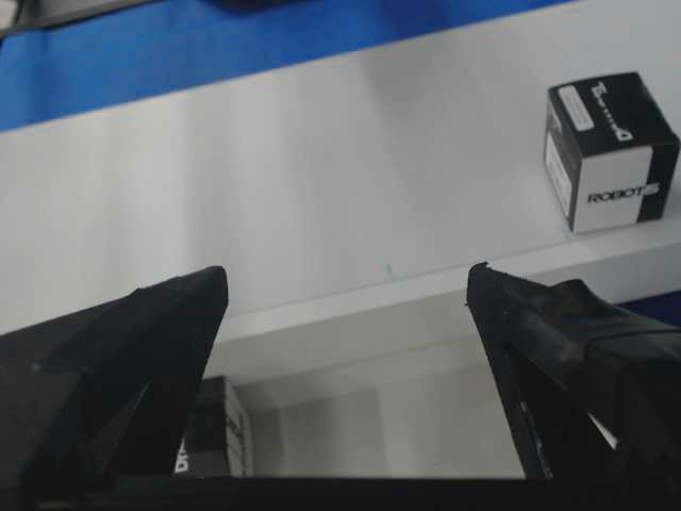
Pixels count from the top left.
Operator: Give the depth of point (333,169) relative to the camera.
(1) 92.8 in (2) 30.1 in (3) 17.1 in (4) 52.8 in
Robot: 3
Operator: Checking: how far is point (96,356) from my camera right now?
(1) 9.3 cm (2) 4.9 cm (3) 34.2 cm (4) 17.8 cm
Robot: 1
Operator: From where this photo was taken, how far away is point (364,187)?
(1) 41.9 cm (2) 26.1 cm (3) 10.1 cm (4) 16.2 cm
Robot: 1
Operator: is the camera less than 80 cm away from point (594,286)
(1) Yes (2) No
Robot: 1
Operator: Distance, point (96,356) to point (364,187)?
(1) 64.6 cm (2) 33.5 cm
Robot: 2
